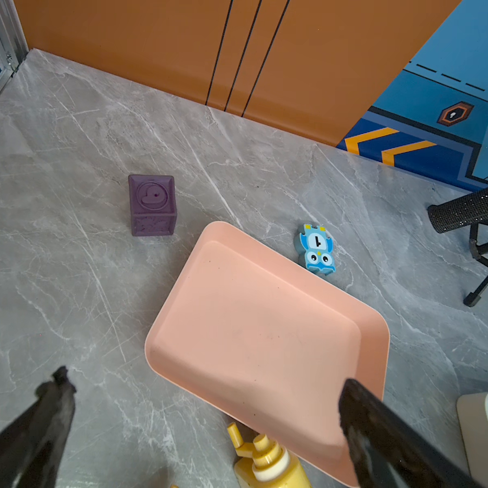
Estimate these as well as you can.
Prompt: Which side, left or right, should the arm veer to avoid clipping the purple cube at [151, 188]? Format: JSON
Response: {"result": "right"}

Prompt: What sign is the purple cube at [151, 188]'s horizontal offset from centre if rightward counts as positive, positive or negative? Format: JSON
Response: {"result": "negative"}

